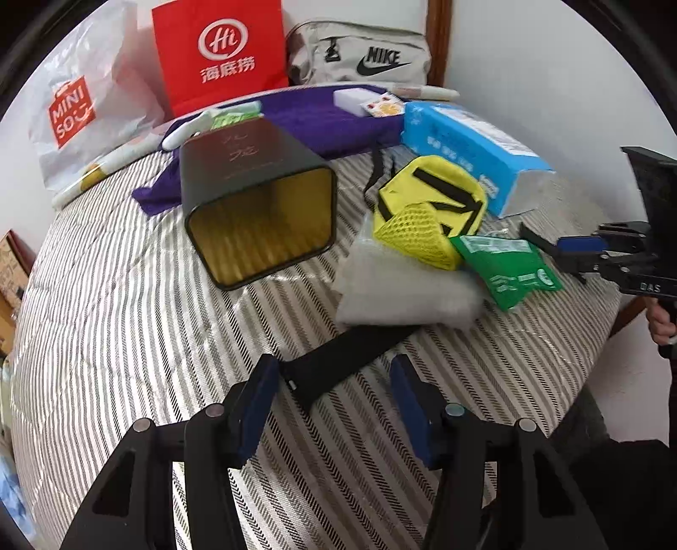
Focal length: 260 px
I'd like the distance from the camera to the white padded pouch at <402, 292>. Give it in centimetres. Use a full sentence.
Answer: The range from the camera to the white padded pouch at <402, 292> is 14.1 cm.
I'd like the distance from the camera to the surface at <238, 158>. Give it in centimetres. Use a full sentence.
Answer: The range from the camera to the surface at <238, 158> is 12.2 cm.
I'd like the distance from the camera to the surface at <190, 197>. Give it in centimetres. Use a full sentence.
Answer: The range from the camera to the surface at <190, 197> is 10.5 cm.
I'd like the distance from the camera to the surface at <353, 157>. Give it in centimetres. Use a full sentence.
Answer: The range from the camera to the surface at <353, 157> is 24.7 cm.
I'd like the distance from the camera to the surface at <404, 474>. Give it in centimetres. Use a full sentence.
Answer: The range from the camera to the surface at <404, 474> is 9.5 cm.
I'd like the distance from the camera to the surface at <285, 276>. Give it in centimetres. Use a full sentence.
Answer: The range from the camera to the surface at <285, 276> is 15.5 cm.
